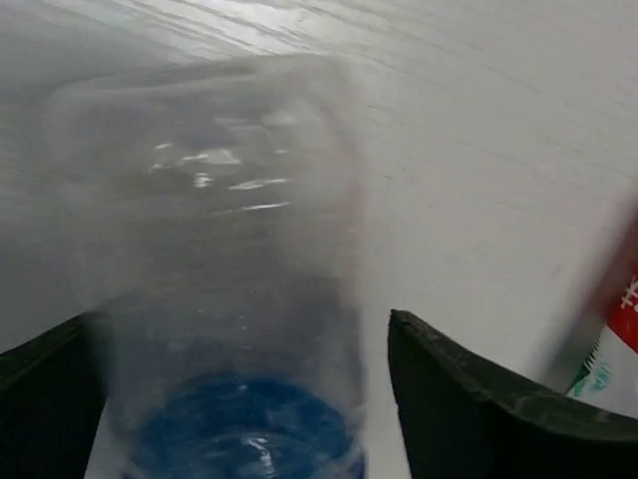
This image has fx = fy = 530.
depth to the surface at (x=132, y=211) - 5.6 in
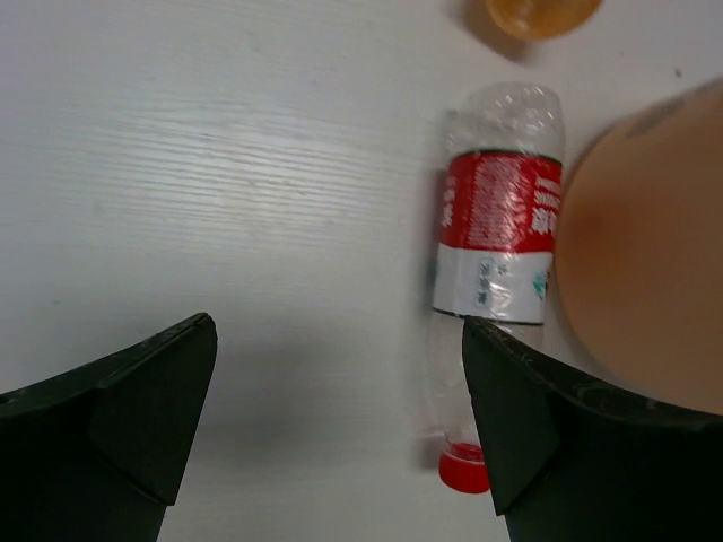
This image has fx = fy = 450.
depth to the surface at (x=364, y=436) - 10.8 in
